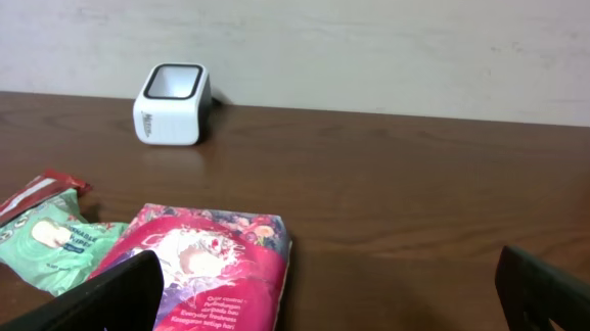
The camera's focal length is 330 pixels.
The forward offset of the purple-pink pack seen at <221, 248> from the gripper's fingertips along the gripper's pointing direction is 111 millimetres.
In the pointing direction, the distance still to close between the jaws and the teal packet seen at <55, 246> is 131 millimetres.
The left-right offset of the purple-pink pack seen at <221, 248> with respect to the end effector is 72 millimetres left.
Measured left/right from the fingertips, the teal packet seen at <55, 246> sits 210 millimetres left.
